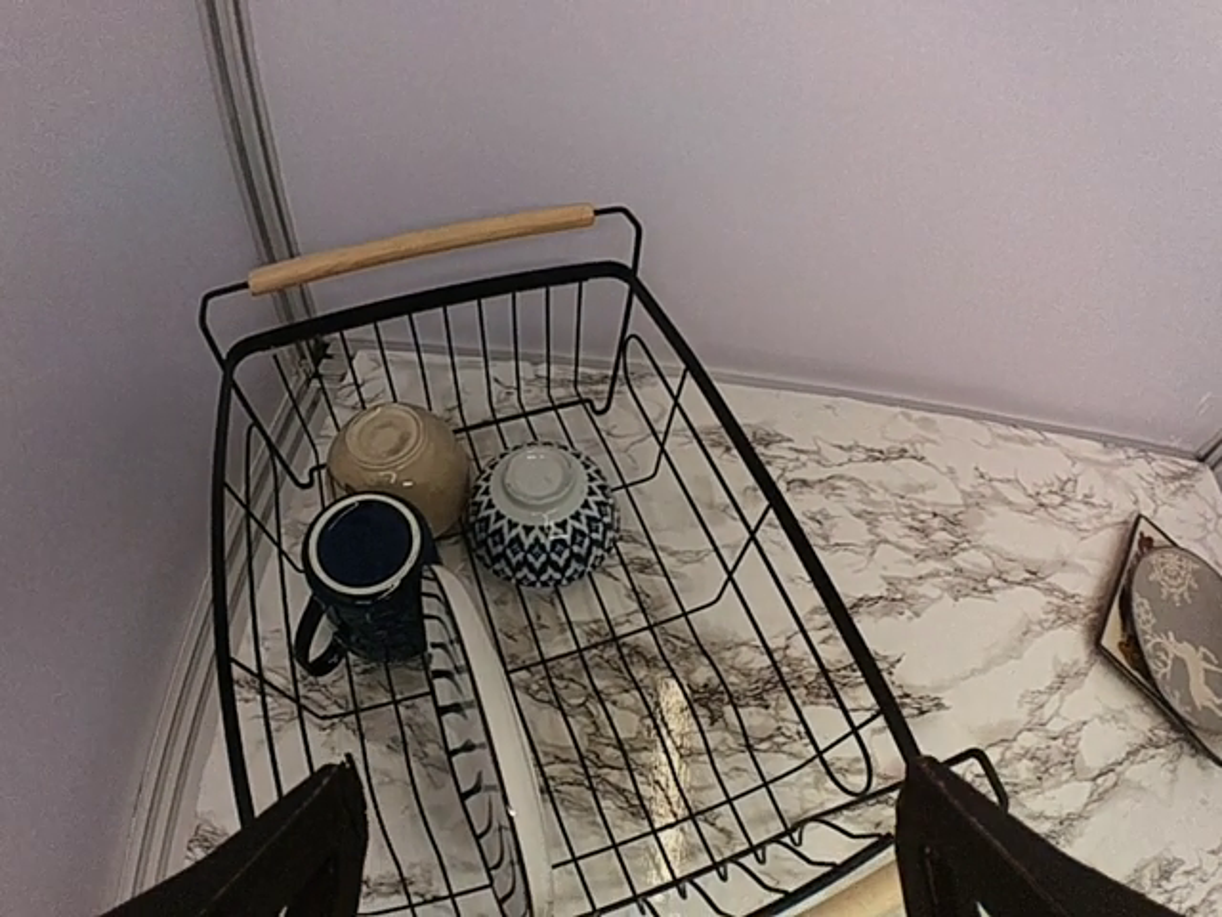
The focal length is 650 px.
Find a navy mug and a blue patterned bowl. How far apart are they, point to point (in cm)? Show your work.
Navy mug: at (371, 545), depth: about 36.2 cm
Blue patterned bowl: at (541, 514), depth: about 43.2 cm
Gap in the image plane: about 9.6 cm
Depth gap = 43.2 - 36.2 = 7.0 cm
Straight-line distance = sqrt(gap in the image plane^2 + depth gap^2) = sqrt(9.6^2 + 7.0^2) = 11.9 cm
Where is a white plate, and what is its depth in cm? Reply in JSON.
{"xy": [506, 784], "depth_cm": 23.2}
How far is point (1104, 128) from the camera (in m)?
0.381
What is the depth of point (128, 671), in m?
0.346
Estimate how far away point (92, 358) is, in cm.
31.5
